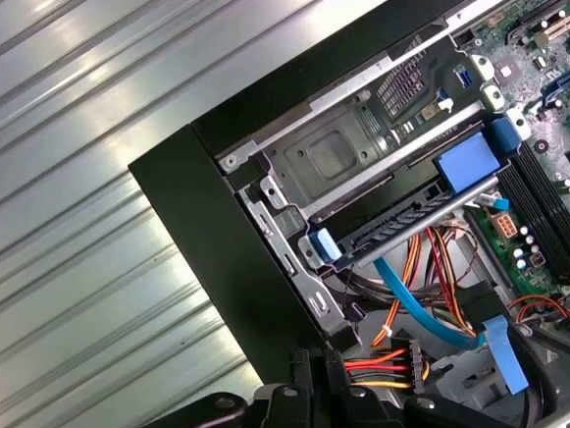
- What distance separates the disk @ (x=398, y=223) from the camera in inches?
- 8.0 inches
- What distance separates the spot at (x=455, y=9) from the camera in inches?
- 7.1 inches
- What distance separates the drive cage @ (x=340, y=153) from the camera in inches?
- 13.8 inches
